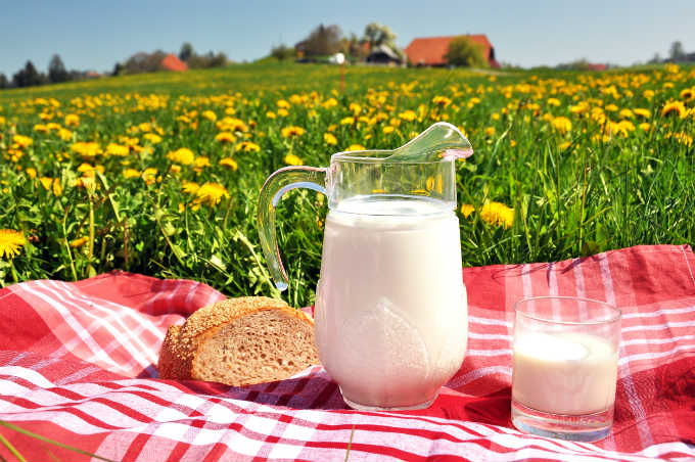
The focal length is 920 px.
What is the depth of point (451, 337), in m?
0.719
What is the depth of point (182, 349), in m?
0.818
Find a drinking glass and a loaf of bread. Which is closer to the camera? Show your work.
Drinking glass: at (564, 367), depth ~ 69.3 cm
Loaf of bread: at (240, 343), depth ~ 83.0 cm
Compare the depths: 69.3 < 83.0
Closer: drinking glass
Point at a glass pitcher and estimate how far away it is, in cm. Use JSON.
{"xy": [385, 268], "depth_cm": 68.9}
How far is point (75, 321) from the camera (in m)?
0.906
